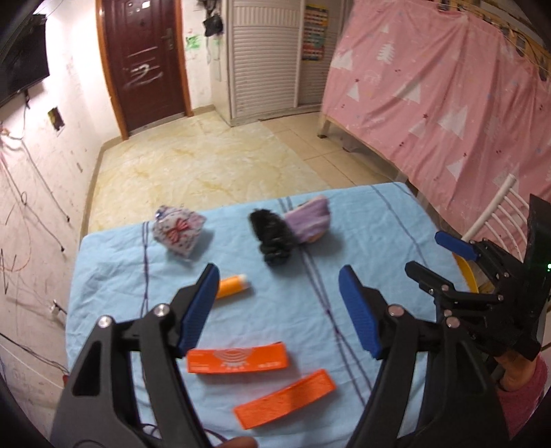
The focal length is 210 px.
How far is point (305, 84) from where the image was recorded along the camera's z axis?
6.686 feet

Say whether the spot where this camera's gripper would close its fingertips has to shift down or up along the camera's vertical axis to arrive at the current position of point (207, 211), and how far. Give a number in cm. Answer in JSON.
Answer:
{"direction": "up", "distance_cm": 4.4}

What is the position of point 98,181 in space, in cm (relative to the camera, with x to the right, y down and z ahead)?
(-168.0, -33.5, 142.4)

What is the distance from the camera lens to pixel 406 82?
99.9cm

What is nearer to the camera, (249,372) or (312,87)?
(249,372)

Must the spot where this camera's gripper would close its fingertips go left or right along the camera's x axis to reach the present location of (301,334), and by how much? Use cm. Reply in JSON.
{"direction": "right", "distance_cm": 2.4}

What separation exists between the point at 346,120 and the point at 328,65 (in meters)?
1.069

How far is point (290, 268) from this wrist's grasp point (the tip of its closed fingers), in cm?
11.4

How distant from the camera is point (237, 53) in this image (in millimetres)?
1421

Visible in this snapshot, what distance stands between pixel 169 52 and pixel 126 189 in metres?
1.517

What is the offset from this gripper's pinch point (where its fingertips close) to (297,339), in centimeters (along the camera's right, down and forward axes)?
(1.9, 8.9, 5.8)

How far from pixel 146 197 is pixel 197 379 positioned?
1497mm

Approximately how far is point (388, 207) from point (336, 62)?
1.632 meters

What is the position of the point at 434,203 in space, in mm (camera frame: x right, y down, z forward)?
(997, -87, 1090)

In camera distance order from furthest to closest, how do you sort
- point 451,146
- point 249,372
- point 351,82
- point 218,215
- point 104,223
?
point 351,82
point 104,223
point 451,146
point 218,215
point 249,372

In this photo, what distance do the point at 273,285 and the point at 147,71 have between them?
98.45 inches

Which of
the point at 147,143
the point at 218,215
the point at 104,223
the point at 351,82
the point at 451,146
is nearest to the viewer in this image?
the point at 218,215

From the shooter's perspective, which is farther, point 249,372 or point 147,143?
point 147,143

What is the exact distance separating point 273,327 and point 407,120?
1.454 metres

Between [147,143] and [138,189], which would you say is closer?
[138,189]

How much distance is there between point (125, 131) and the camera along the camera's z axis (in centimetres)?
180.5

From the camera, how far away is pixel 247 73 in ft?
5.313

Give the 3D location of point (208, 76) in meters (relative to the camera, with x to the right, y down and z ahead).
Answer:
(-0.797, -1.600, 1.934)

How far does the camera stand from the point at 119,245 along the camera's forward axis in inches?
9.33

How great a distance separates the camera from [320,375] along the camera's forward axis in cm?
14.6

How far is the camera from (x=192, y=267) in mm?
232

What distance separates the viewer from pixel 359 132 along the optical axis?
4.830 feet
